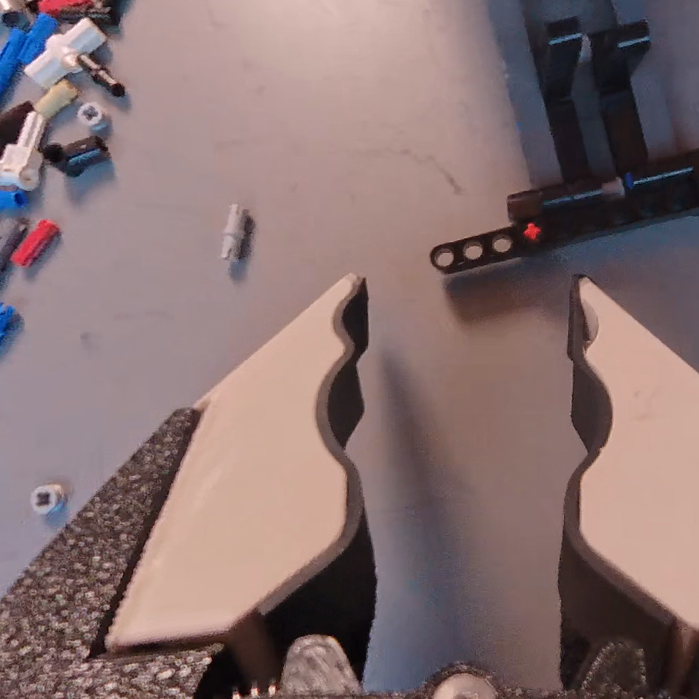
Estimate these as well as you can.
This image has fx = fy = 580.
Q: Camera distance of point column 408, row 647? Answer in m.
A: ~0.15 m.
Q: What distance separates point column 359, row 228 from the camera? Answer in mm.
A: ~172 mm.
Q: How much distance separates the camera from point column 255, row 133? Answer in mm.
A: ~185 mm.
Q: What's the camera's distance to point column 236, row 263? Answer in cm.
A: ~18 cm.
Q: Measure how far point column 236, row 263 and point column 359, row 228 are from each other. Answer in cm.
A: ~4 cm.
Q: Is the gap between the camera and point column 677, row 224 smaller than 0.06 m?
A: No.
